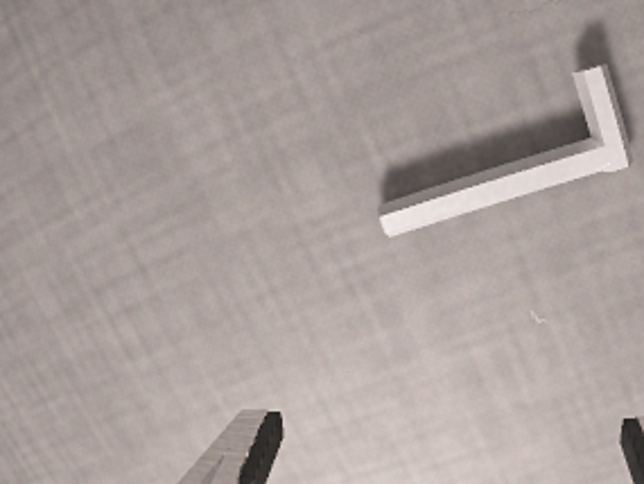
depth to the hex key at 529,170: 19 cm.
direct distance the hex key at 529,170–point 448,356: 6 cm.
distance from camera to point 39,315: 24 cm.
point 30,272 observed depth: 24 cm.
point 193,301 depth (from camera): 23 cm.
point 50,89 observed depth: 22 cm.
